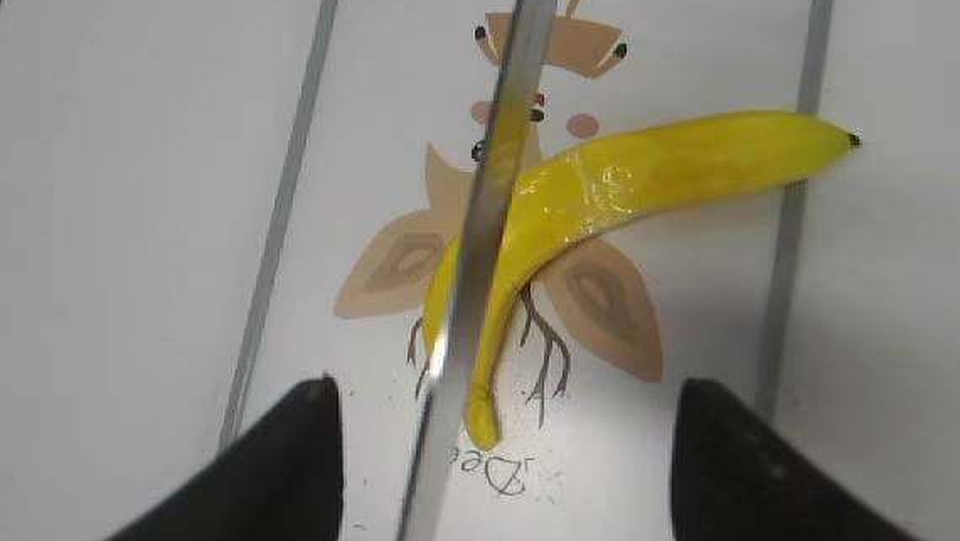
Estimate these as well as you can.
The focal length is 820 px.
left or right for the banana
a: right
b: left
a
